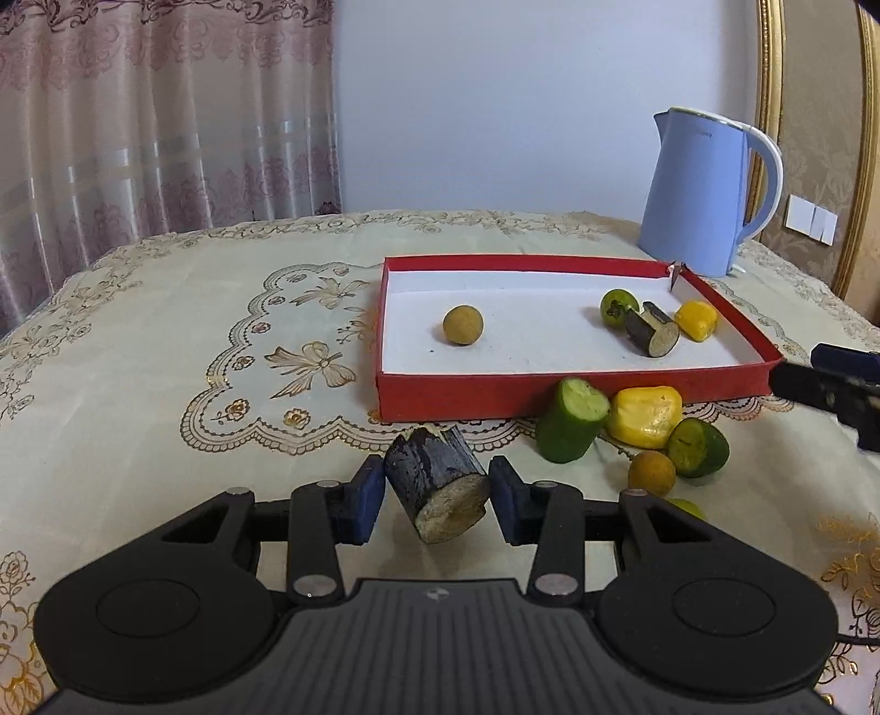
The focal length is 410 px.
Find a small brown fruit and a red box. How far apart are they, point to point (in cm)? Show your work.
Small brown fruit: pixel (462, 324), depth: about 29.0 cm
Red box: pixel (545, 331), depth: about 32.6 cm
Gap in the image plane: about 6.9 cm
Depth gap = 32.6 - 29.0 = 3.6 cm
Straight-line distance = sqrt(gap in the image plane^2 + depth gap^2) = sqrt(6.9^2 + 3.6^2) = 7.8 cm
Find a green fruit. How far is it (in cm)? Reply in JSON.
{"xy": [698, 450], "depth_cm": 18.9}
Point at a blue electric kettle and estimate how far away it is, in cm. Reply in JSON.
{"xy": [694, 209], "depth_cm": 44.8}
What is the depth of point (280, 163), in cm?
106.3
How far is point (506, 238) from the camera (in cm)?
52.6
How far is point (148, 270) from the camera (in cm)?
44.6
